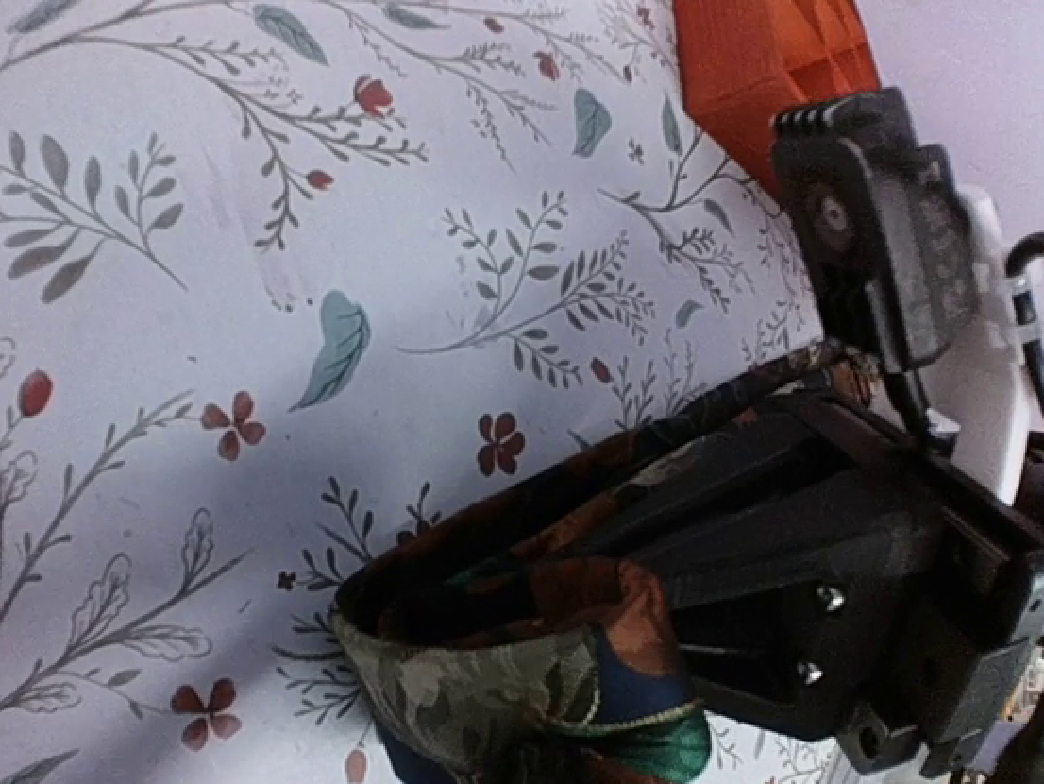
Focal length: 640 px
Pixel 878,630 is 82 millimetres above the table.
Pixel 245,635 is 0 millimetres above the table.
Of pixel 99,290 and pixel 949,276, pixel 99,290 is lower.
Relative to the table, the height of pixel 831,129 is 94 millimetres.
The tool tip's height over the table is 50 millimetres.
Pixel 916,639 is 91 millimetres above the table.
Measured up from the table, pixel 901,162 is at 104 millimetres.
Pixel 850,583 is 80 millimetres above the table.
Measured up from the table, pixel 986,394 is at 108 millimetres.
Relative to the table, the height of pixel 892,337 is 93 millimetres.
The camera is 119 millimetres above the table.
